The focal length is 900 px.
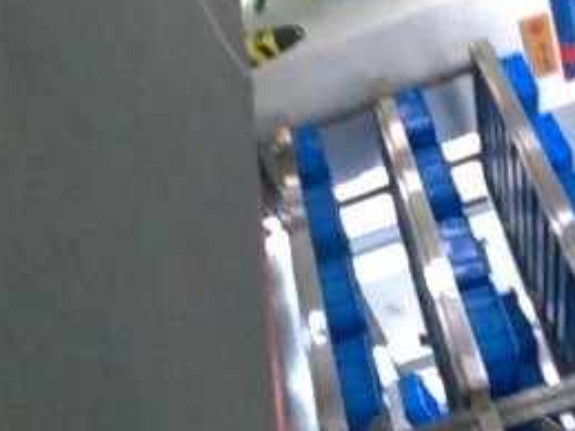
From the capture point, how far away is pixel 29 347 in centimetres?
45.7

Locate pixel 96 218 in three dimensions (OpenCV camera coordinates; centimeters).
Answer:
(-12.4, 0.2, 60.0)

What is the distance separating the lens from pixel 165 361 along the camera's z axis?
2.069 feet

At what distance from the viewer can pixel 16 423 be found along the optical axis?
0.420 metres

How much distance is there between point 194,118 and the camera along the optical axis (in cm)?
93.8

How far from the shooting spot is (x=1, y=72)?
54.1 cm

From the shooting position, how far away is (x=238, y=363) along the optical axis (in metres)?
0.791

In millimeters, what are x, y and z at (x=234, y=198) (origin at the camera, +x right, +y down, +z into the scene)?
(-56, -18, 980)

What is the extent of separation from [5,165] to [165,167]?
0.943ft

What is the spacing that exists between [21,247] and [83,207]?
10.3 centimetres

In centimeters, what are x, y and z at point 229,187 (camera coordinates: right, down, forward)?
(-6.0, -3.0, 97.3)

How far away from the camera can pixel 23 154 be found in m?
0.531

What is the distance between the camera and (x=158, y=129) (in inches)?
31.67

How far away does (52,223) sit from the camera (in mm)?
534
